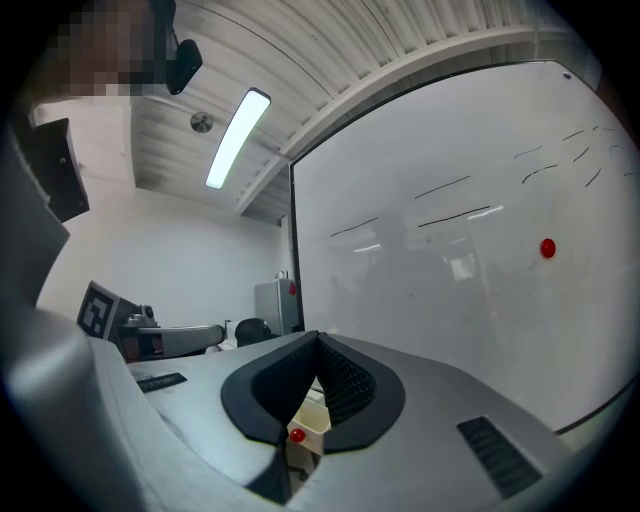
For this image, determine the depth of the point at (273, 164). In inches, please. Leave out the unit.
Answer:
69.0
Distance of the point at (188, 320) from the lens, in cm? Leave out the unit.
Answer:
158.0
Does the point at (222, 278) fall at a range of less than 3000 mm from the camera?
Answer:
yep
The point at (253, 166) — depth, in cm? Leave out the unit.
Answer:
188.0
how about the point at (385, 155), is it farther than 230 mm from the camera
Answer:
yep
